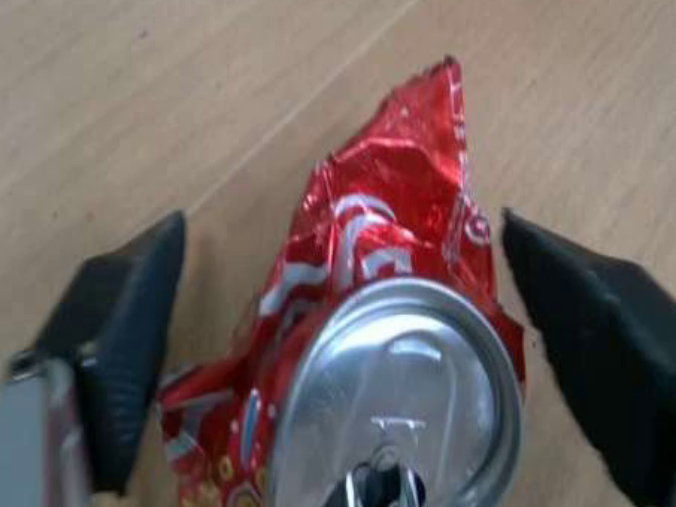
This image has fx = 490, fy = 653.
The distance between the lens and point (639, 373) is 9 cm.
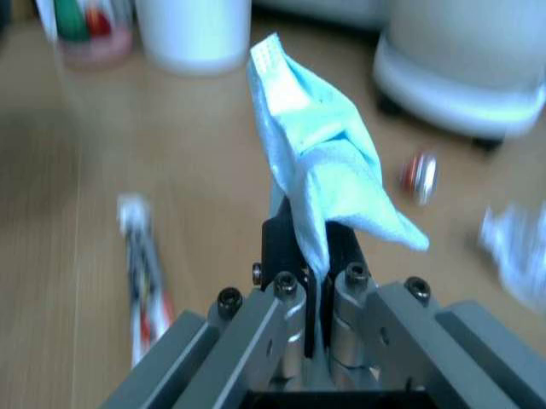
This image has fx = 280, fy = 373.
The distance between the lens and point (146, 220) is 43 cm.
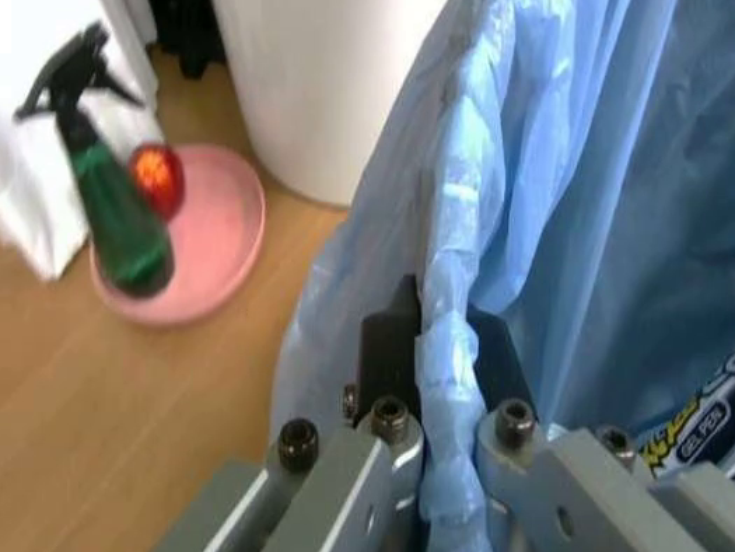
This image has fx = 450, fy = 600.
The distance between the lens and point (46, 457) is 49 cm.
